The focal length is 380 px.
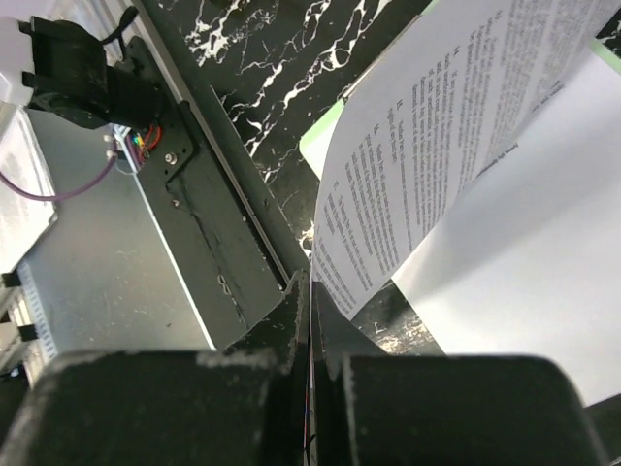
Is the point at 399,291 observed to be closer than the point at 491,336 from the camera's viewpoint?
No

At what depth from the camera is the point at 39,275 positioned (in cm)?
66.0

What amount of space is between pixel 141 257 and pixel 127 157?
140 mm

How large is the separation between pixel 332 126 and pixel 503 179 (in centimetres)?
15.6

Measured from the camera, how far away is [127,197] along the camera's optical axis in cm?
52.3

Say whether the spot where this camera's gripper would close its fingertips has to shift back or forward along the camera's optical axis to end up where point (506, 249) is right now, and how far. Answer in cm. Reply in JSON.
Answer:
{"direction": "forward", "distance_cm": 13.6}

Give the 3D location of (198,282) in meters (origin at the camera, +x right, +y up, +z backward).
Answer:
(-0.138, -0.053, -0.452)

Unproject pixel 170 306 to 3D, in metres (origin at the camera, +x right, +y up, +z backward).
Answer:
(-0.183, -0.088, -0.481)

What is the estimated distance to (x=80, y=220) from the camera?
1.929 ft

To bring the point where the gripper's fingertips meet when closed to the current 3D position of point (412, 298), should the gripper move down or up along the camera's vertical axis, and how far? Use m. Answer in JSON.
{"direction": "down", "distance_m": 0.033}

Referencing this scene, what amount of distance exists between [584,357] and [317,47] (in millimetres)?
342

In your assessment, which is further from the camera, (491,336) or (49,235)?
(49,235)

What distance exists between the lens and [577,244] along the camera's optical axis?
0.859 ft

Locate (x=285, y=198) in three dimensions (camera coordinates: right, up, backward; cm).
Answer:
(-2.9, 3.9, -39.0)

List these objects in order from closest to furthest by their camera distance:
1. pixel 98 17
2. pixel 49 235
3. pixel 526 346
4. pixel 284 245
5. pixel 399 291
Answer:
pixel 526 346
pixel 399 291
pixel 284 245
pixel 98 17
pixel 49 235

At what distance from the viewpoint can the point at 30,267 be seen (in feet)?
2.218

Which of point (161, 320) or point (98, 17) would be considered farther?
point (98, 17)

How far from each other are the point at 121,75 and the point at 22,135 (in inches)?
15.49

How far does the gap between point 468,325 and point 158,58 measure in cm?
46.8

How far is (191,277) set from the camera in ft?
1.502

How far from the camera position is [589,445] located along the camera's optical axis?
30mm

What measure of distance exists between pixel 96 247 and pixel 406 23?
512mm

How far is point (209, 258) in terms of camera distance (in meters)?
0.442

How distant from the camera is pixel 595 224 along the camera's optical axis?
0.256 m

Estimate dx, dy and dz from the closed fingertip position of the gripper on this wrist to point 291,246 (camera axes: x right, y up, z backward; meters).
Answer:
(-0.021, 0.010, -0.239)

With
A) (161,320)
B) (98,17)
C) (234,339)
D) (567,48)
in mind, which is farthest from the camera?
(98,17)

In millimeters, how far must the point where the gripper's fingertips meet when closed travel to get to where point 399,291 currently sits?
198
